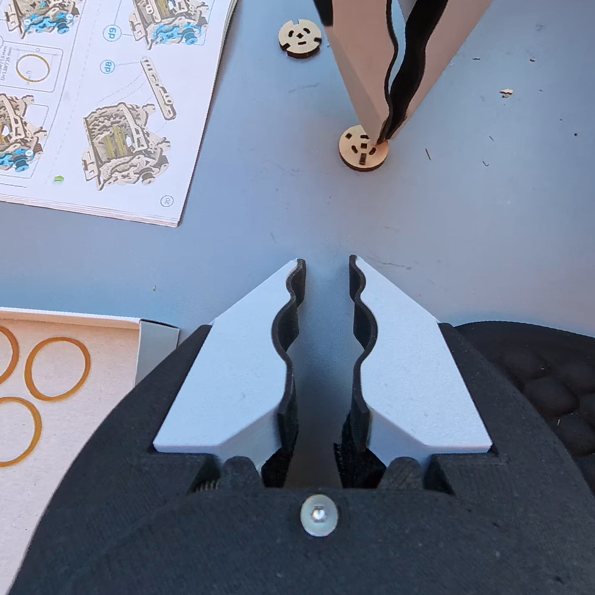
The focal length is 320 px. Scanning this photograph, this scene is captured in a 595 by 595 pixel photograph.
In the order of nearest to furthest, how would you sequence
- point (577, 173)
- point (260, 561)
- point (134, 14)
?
1. point (260, 561)
2. point (577, 173)
3. point (134, 14)

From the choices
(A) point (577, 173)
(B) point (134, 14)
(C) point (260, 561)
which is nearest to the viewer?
(C) point (260, 561)

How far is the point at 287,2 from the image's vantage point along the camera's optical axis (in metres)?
0.190

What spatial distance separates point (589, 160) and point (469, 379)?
167mm

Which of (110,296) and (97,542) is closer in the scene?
(97,542)

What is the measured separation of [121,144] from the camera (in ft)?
0.585

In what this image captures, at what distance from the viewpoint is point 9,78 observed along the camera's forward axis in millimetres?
190

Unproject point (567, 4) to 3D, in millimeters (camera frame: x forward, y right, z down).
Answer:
(174, 163, -176)

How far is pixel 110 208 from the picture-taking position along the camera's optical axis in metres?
0.171

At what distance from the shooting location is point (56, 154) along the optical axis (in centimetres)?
18.0

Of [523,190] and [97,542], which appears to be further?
[523,190]

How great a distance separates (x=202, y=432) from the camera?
69 mm

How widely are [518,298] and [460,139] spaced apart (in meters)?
0.089

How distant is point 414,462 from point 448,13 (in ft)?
0.461

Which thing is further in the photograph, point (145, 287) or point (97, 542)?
point (145, 287)

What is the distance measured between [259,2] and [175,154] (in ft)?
0.359

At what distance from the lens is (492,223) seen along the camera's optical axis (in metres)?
0.152

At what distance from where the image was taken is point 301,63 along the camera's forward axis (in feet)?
0.592

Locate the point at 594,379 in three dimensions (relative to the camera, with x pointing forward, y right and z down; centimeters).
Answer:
(11.7, 11.8, 3.3)

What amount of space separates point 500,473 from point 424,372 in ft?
0.084

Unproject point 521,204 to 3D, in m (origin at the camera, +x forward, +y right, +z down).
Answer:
(0.153, 0.115, -0.047)

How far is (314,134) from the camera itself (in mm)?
171

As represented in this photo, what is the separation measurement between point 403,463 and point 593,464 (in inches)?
4.35
